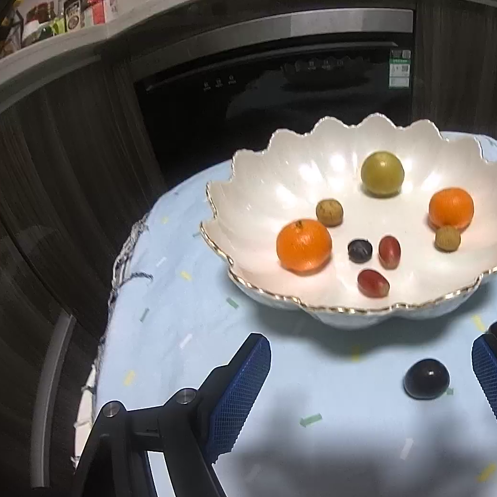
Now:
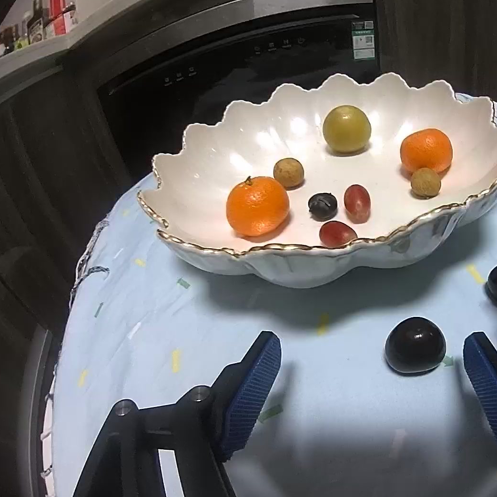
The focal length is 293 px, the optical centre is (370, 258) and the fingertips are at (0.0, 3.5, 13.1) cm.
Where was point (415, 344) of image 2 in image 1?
[428, 378]
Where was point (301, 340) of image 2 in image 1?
[337, 365]
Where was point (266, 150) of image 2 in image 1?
[307, 182]
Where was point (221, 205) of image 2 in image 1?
[269, 236]
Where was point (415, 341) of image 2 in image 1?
[427, 376]
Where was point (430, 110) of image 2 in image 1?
[458, 164]
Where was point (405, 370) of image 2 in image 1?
[418, 395]
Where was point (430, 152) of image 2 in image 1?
[455, 213]
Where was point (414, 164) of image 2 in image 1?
[440, 220]
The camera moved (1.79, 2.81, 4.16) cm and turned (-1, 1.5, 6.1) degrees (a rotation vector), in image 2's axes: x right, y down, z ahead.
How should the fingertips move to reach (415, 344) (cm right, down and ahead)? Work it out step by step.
Same point in image 1: (428, 378)
Lens distortion: too large to triangulate
Depth ≈ 12.3 cm
Right of the camera ≈ 2.0 cm
Down from the camera ≈ 3.8 cm
From the fingertips = (right, down, depth) - fingertips = (2.0, 3.8, 12.3) - (0.0, 3.5, 13.1) = (2.0, 0.3, -0.8) cm
If I closed now, would that point be between the fingertips? yes
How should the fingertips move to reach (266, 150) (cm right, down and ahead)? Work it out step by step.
Same point in image 1: (307, 182)
Lens distortion: too large to triangulate
Depth ≈ 27.3 cm
Right of the camera ≈ -10.7 cm
Down from the camera ≈ -11.0 cm
From the fingertips = (right, down, depth) - fingertips = (-10.7, -11.0, 27.3) - (0.0, 3.5, 13.1) = (-10.7, -14.5, 14.2) cm
If I closed now, would that point be between the fingertips? no
